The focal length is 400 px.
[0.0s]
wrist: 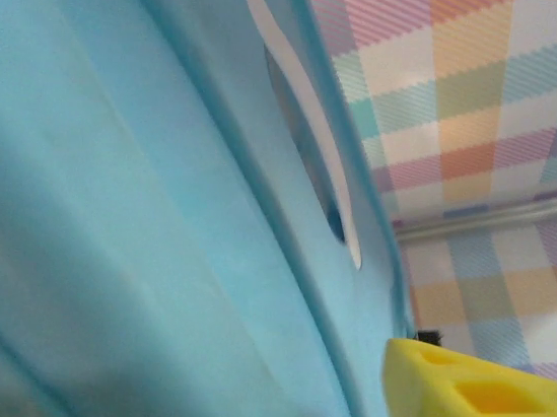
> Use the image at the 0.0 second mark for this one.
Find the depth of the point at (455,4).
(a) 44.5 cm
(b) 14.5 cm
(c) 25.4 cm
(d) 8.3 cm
(a)
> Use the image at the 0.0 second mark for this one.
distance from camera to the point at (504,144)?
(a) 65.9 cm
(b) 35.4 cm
(a)
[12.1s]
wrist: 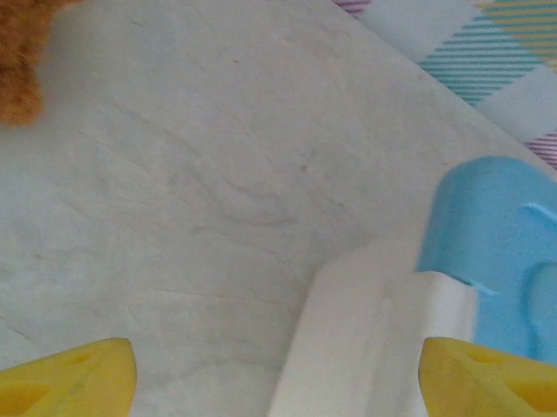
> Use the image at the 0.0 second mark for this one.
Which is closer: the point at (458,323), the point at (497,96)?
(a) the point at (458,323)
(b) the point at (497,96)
(b)
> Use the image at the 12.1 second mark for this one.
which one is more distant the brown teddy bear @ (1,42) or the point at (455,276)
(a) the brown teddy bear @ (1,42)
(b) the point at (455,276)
(a)
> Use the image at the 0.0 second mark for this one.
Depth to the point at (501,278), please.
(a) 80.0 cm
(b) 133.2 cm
(a)
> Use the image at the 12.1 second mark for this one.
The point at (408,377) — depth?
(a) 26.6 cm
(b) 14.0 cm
(b)
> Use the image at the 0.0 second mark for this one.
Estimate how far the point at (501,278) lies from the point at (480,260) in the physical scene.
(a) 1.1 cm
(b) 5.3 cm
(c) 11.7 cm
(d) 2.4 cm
(b)
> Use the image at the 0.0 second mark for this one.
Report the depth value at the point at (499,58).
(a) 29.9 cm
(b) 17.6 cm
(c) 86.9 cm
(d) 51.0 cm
(d)
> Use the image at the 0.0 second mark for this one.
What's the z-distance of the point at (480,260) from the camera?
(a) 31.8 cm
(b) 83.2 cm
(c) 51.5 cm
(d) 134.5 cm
(b)
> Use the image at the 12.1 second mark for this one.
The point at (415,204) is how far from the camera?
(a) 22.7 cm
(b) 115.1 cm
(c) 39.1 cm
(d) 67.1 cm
(c)
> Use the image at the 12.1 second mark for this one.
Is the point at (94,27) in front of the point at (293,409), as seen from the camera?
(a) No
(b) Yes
(a)
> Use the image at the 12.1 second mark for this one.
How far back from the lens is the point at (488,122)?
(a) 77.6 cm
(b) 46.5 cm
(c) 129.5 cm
(b)
